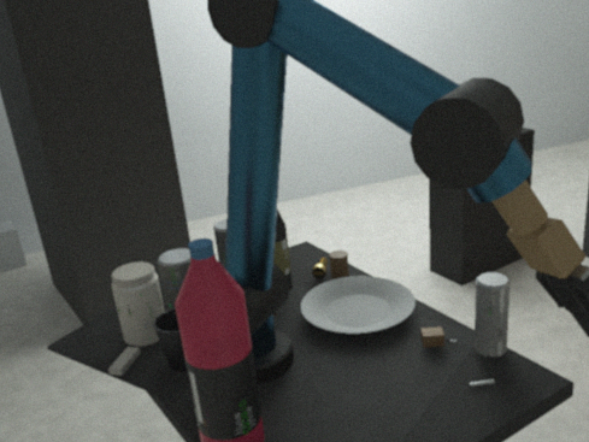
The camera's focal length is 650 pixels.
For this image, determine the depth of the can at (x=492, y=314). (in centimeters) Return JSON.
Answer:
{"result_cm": 100.9}
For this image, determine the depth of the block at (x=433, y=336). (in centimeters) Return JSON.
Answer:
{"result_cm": 108.1}
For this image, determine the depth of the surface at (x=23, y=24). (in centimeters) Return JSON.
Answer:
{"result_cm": 239.1}
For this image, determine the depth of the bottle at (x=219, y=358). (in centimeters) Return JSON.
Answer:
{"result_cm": 81.7}
